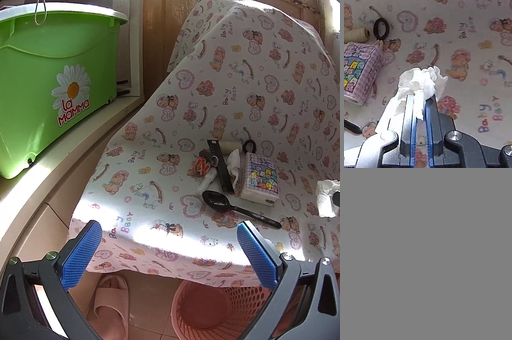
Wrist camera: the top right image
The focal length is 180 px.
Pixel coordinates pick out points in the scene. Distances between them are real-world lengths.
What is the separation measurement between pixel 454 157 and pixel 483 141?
100 millimetres

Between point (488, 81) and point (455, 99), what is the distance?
4.2 centimetres

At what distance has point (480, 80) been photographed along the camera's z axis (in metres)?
0.20

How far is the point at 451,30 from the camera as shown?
0.828ft

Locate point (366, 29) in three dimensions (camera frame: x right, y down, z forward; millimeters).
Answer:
(-102, -89, 283)

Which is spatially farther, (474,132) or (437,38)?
(437,38)

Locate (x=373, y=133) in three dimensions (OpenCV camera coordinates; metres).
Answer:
(-0.056, 0.054, 0.185)

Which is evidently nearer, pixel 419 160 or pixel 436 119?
pixel 436 119

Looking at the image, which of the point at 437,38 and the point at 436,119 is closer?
the point at 436,119

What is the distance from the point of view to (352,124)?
192mm

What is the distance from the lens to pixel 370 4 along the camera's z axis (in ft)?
0.85

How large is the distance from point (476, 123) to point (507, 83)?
57 mm

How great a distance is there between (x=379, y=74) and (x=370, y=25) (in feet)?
0.33

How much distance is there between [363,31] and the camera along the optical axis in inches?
10.43

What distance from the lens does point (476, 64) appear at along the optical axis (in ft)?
0.69

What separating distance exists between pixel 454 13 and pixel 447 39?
0.04 m

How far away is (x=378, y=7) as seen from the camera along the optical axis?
0.26m

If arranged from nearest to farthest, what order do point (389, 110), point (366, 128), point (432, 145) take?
point (432, 145) < point (389, 110) < point (366, 128)

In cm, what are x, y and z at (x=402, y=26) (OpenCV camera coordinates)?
(-3.9, -8.8, 27.2)

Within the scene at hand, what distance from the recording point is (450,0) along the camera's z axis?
239 mm

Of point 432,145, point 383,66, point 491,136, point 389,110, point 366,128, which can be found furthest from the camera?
point 383,66

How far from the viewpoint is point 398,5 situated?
0.26 metres

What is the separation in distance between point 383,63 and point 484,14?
0.16 meters
